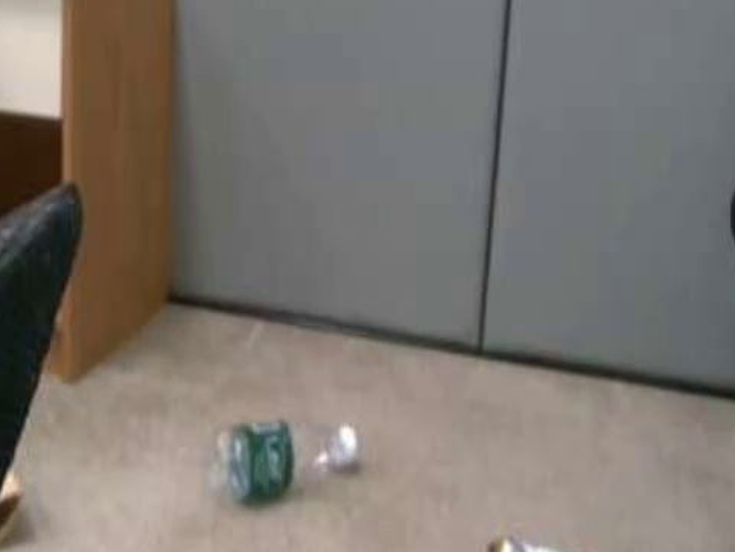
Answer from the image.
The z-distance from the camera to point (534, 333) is 50.0 in.
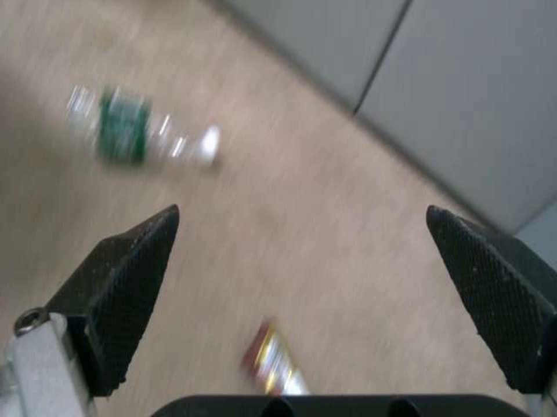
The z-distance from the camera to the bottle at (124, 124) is 13.7 in.
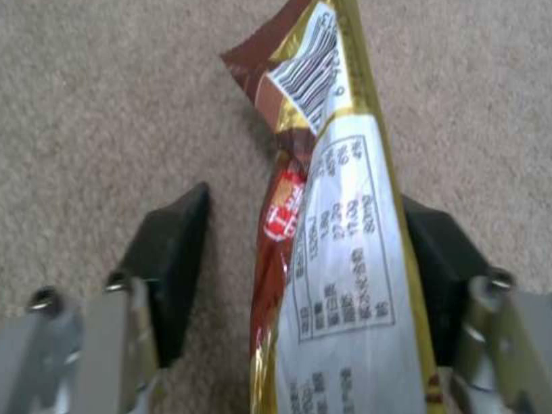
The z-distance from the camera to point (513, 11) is 8.6 in.
